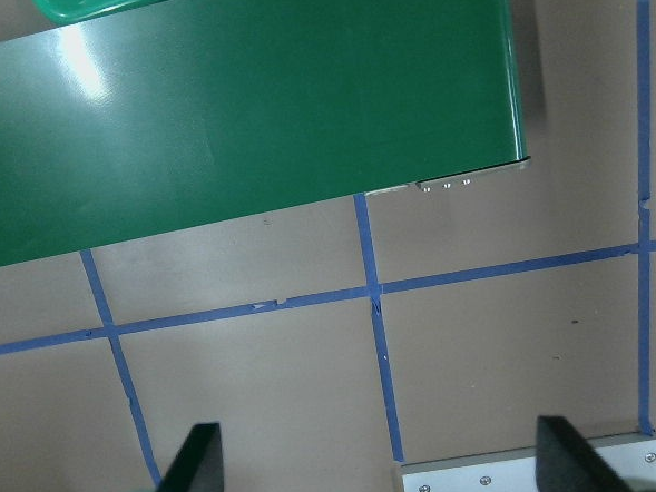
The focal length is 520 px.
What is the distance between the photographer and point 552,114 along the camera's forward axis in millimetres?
415

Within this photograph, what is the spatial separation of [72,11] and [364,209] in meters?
0.27

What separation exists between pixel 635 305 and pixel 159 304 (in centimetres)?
43.0

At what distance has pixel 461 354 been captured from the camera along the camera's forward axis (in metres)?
0.48

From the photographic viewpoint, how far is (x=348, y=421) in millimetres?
506

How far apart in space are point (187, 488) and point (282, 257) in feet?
1.14

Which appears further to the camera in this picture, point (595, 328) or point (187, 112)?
point (595, 328)

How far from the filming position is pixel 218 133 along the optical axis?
1.177ft

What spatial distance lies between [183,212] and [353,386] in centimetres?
23.7

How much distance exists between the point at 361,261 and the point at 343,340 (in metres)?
0.08

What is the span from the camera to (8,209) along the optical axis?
0.38m

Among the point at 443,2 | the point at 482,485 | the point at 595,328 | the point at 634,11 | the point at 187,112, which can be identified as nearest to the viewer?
the point at 443,2

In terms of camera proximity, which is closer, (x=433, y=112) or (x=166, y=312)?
(x=433, y=112)

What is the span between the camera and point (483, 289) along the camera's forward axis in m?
0.46

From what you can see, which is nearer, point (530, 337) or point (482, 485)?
point (530, 337)

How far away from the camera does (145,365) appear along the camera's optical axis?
0.49 metres

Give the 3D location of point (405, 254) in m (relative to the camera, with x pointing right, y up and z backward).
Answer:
(0.068, -0.007, -0.454)

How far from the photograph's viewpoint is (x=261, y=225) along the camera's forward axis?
0.45m

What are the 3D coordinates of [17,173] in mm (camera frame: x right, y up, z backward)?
(-221, 52, -371)

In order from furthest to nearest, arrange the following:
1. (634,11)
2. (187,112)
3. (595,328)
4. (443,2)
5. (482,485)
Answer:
(482,485), (595,328), (634,11), (187,112), (443,2)

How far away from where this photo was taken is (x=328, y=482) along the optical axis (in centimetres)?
52.8

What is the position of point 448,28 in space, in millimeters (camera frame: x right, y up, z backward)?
(78, 142, -335)

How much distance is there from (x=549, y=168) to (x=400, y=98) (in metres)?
0.16
